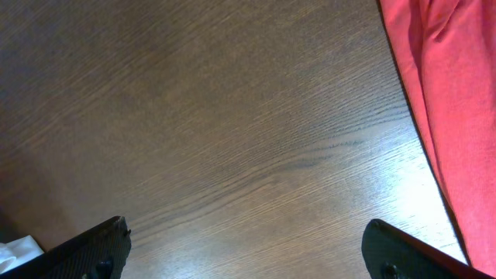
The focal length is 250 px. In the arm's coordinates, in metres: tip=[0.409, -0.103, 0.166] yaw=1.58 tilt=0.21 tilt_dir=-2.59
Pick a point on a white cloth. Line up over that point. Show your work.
White cloth: pixel (21, 250)
Spot straight below the gripper: (265, 130)
Error right in the picture ≈ -0.324 m
Error up in the picture ≈ -0.172 m
Picture right, in the arm's axes = (cos(yaw), sin(yaw)) = (cos(1.58), sin(1.58)) = (-0.009, 1.000)
Picture up, in the arm's axes = (-sin(yaw), cos(yaw)) = (-1.000, -0.009)
Move = error right × picture right + error up × picture up = -0.324 × (-0.009, 1.000) + (-0.172) × (-1.000, -0.009) = (0.175, -0.322) m
New position = tip + move = (0.409, -0.103) + (0.175, -0.322) = (0.584, -0.425) m
Distance to move = √(0.175² + (-0.322)²) = 0.366 m
Already lined up (within 0.02 m)? 0.366 ≥ 0.02, so no
